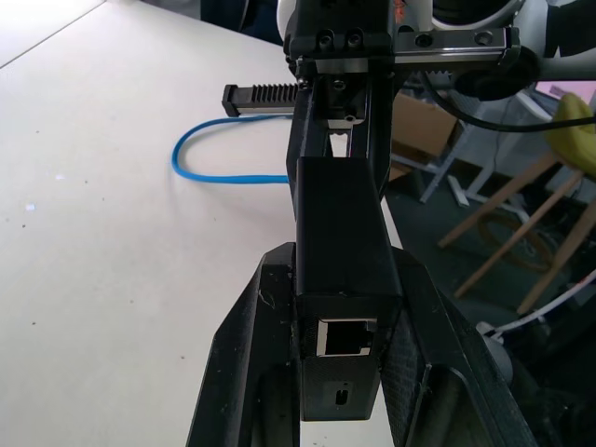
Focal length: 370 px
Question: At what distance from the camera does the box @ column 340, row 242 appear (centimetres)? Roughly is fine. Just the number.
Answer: 7

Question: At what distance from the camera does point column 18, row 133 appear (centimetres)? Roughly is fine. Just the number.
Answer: 29

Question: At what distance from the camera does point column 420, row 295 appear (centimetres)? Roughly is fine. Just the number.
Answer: 7

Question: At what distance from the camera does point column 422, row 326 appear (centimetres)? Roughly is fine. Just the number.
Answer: 6

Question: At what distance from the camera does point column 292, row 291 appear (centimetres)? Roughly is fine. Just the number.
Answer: 7

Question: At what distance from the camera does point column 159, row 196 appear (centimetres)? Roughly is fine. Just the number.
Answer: 29

